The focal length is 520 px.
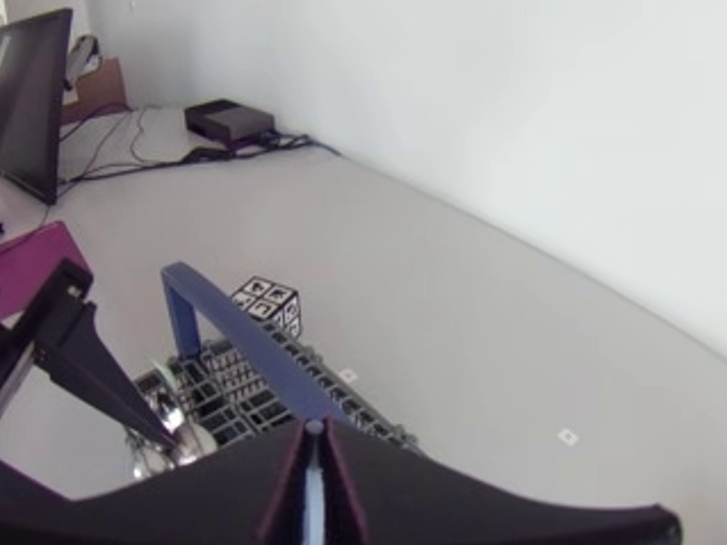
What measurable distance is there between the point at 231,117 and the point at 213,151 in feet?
0.375

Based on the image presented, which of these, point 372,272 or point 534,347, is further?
point 372,272

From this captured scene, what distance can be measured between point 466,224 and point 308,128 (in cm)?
46.6

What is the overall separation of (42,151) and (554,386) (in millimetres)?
965

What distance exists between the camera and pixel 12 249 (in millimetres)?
738

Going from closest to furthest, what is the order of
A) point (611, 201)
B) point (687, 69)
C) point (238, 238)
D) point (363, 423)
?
1. point (363, 423)
2. point (687, 69)
3. point (611, 201)
4. point (238, 238)

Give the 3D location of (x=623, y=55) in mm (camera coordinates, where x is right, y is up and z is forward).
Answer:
(323, 267, 542)

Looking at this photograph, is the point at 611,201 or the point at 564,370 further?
the point at 611,201

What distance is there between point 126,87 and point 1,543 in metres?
2.334

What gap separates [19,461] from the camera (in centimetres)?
40.8

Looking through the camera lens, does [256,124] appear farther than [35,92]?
Yes

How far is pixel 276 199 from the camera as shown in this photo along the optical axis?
0.877 m

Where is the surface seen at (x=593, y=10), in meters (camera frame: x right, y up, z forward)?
(0.292, 0.328, 0.544)

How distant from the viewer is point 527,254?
738 millimetres

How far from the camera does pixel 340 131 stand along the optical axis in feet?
3.346

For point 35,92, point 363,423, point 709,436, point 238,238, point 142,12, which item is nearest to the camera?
point 363,423

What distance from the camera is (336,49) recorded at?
0.933 m

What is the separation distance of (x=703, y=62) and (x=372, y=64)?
57.1 cm

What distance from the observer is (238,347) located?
0.826 feet

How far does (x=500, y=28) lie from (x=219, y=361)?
587 millimetres

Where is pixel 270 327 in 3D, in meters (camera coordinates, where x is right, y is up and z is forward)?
(-0.076, -0.044, 0.416)

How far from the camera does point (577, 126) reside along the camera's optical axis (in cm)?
63.6

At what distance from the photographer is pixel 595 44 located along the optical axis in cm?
56.5
